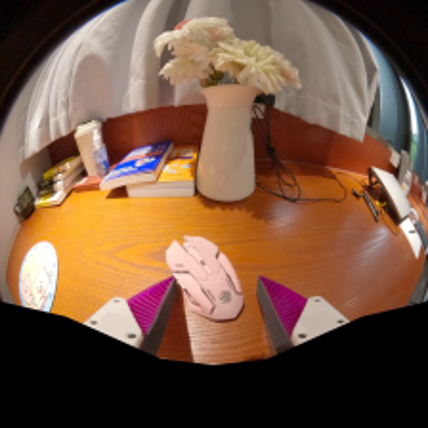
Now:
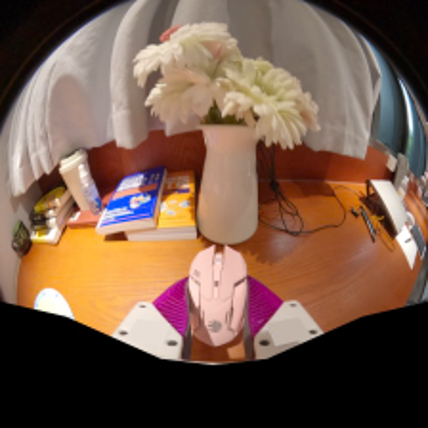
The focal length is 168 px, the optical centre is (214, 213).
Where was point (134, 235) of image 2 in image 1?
[135, 191]
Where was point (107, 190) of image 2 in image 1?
[116, 160]
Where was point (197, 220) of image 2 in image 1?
[196, 179]
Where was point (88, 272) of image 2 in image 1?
[85, 223]
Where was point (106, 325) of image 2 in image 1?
[86, 270]
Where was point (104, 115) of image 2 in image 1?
[121, 91]
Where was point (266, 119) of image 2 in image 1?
[246, 67]
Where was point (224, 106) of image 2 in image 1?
[217, 63]
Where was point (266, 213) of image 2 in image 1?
[265, 183]
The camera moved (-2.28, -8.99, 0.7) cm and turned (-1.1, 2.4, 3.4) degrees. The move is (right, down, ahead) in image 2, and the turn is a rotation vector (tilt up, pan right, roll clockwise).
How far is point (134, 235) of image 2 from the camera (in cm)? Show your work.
Match in image 1: (135, 191)
Lens distortion: too large to triangulate
Depth ≈ 31.4 cm
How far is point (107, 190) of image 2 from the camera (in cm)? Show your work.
Match in image 1: (116, 160)
Lens distortion: too large to triangulate
Depth ≈ 42.7 cm
